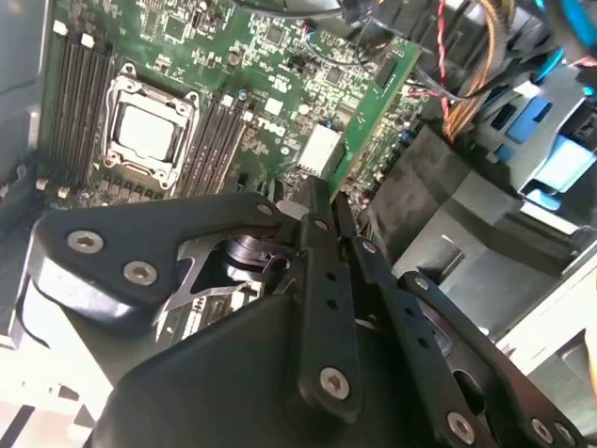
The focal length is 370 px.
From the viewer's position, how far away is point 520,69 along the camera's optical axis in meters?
0.228

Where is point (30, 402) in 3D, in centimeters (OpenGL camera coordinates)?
(-43.2, -28.8, -59.6)

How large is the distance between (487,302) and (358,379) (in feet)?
0.728

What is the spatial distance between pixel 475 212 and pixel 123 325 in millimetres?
223

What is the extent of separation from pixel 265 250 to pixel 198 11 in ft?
0.822

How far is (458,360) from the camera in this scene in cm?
10.3

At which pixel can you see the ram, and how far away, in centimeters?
(216, 140), 34.1 centimeters

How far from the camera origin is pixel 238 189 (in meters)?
0.365

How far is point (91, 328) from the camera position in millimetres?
72

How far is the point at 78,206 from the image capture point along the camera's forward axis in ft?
1.254

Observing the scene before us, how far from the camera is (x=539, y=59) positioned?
23.7 centimetres

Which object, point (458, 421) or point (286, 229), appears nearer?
point (458, 421)

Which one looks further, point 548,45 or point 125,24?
point 125,24

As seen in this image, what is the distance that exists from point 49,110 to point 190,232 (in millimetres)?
324

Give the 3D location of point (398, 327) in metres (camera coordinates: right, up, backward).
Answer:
(0.024, -0.024, -0.088)

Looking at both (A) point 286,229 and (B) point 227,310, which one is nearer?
(A) point 286,229

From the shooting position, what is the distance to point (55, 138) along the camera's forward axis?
0.338 metres

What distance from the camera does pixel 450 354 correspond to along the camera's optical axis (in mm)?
105
